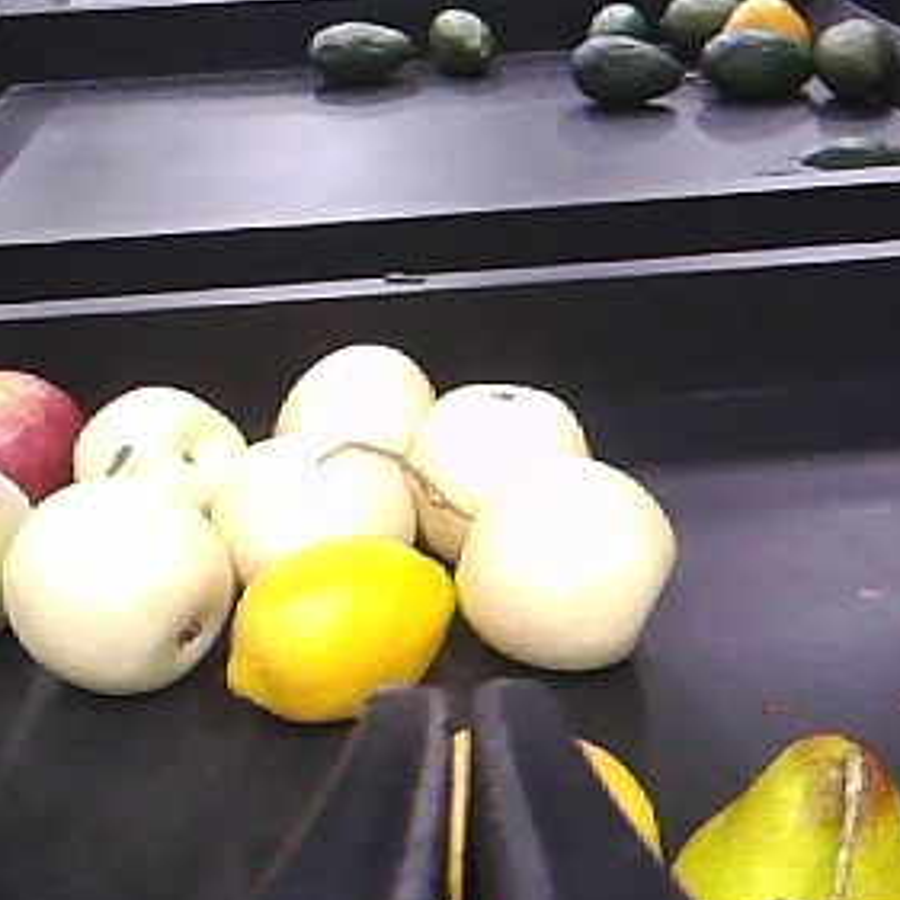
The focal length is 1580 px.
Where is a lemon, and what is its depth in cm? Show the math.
Pixel: (344, 619)
Edges: (232, 629), (446, 629)
Span in pixels = 446 - 232 = 214 px
Actual span ≈ 8.0 cm
Depth = focal length * actual span / span in pixels = 1580 * 8.0 / 214 = 59.1 cm
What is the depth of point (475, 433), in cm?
67.1
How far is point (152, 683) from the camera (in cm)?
61.4
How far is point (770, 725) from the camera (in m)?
0.577
